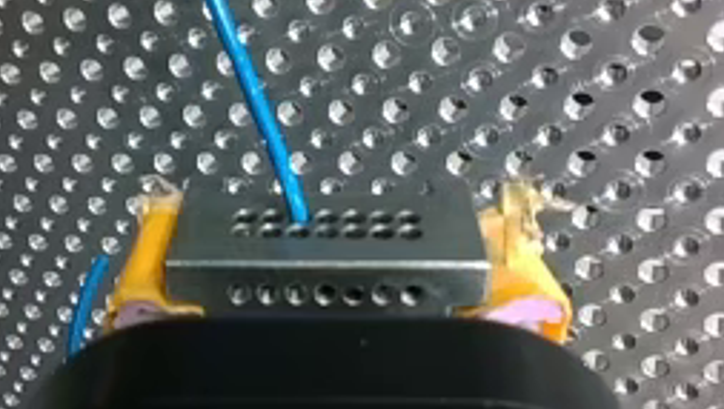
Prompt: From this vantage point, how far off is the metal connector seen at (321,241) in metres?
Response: about 0.11 m

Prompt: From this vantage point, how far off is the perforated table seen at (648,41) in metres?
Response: about 0.26 m

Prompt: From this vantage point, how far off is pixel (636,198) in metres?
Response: about 0.28 m

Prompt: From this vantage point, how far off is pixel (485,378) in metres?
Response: about 0.08 m

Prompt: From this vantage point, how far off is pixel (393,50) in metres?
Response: about 0.28 m

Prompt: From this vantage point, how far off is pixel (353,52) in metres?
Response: about 0.29 m

